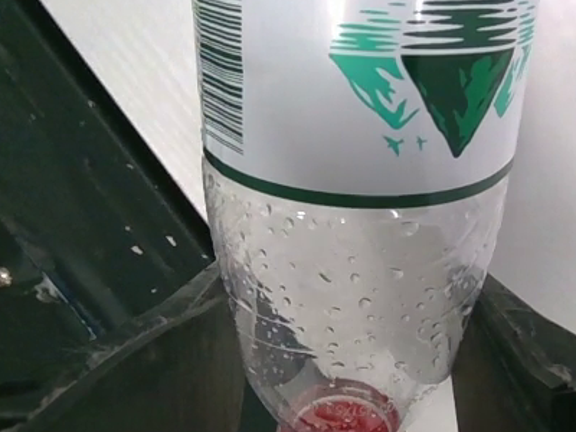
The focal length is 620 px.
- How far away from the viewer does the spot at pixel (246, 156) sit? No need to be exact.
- 10 centimetres
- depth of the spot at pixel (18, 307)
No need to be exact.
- 26 centimetres
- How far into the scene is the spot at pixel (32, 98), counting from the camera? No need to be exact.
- 23 centimetres
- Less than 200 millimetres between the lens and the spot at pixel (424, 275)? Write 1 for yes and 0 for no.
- 1
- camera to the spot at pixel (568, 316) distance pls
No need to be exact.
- 20 centimetres
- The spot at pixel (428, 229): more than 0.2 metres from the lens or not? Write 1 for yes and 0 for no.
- 0
